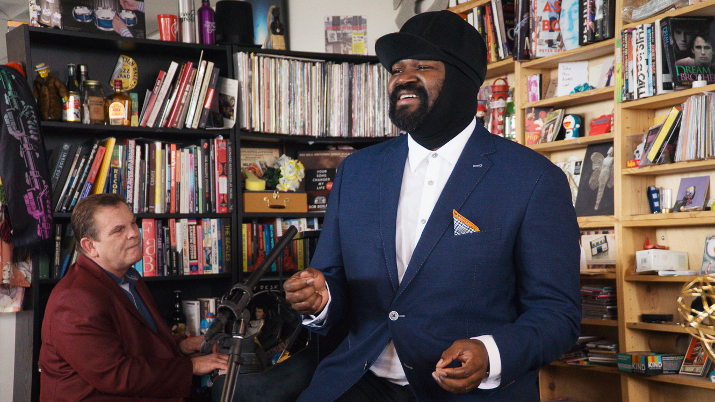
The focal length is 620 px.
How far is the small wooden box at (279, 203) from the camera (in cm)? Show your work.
Edges: (243, 201), (307, 201)
Physical size: about 33.5 cm
Apparent size = 307 - 243 = 64 px
Depth = focal length * physical size / apparent size = 620 * 33.5 / 64 = 324.5 cm
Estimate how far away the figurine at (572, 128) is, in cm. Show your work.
Edges: (571, 114), (571, 139)
Physical size: about 12.6 cm
Apparent size = 139 - 114 = 25 px
Depth = focal length * physical size / apparent size = 620 * 12.6 / 25 = 312.5 cm
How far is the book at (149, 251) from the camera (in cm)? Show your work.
Edges: (148, 218), (149, 276)
Physical size: about 27.8 cm
Apparent size = sqrt((149 - 148)^2 + (276 - 218)^2) = 58 px
Depth = focal length * physical size / apparent size = 620 * 27.8 / 58 = 297.2 cm
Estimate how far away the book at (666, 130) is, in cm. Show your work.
Edges: (680, 106), (649, 160)
Physical size: about 27.0 cm
Apparent size = sqrt((680 - 649)^2 + (160 - 106)^2) = 62 px
Depth = focal length * physical size / apparent size = 620 * 27.0 / 62 = 270.0 cm
